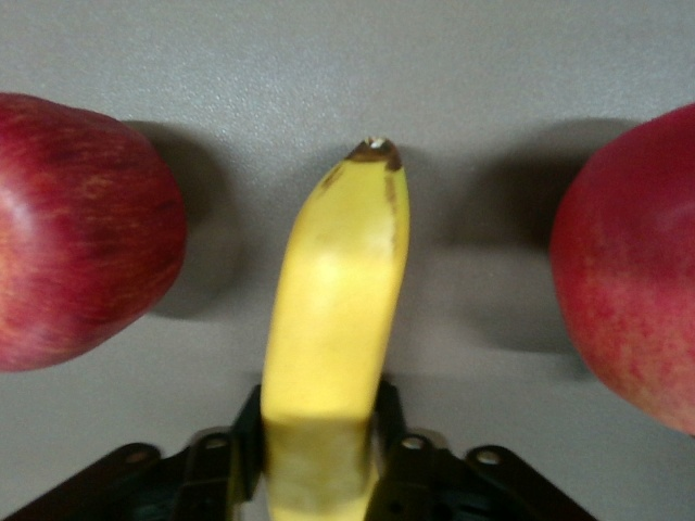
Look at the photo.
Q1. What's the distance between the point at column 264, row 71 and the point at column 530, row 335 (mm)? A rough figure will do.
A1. 127 millimetres.

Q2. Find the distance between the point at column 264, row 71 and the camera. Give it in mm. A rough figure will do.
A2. 135 millimetres.

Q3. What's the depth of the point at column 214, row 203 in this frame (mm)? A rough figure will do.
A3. 148 millimetres.

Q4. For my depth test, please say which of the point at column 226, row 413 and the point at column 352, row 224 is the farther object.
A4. The point at column 226, row 413.

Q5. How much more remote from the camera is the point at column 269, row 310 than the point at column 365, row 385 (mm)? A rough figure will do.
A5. 37 millimetres.

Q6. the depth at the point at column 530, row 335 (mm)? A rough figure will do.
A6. 148 millimetres.

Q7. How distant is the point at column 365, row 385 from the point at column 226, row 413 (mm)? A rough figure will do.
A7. 78 millimetres.

